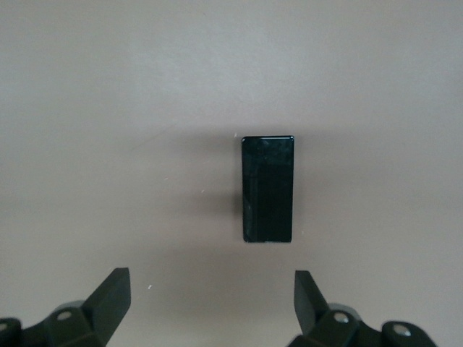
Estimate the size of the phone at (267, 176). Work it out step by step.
Real span ≈ 15.3 cm
Opposite edges: (267, 136), (267, 241)
Span in pixels = 241 - 136 = 105 px
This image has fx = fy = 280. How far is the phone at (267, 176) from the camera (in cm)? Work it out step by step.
Distance from the camera = focal length * real span / span in pixels = 280 * 15.3 / 105 = 40.8 cm
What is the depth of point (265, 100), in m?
0.371
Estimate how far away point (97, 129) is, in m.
0.382
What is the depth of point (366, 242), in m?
0.418
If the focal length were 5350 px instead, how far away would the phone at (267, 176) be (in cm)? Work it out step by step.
Distance from the camera = focal length * real span / span in pixels = 5350 * 15.3 / 105 = 779.6 cm
